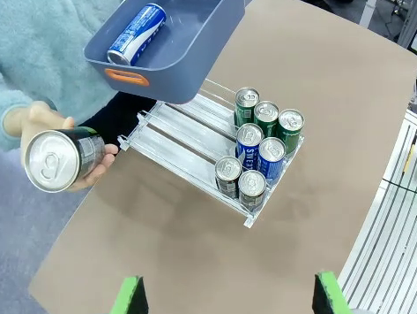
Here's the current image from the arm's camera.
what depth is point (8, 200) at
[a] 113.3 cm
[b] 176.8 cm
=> [b]
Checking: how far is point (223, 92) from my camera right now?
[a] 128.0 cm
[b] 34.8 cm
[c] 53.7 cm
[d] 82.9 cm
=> [d]
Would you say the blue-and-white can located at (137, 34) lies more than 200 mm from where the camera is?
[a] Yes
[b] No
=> [a]
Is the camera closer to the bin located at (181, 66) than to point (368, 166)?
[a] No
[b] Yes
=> [b]
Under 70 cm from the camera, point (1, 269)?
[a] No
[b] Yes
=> [a]
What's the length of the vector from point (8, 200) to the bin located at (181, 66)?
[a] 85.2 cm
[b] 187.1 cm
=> [b]
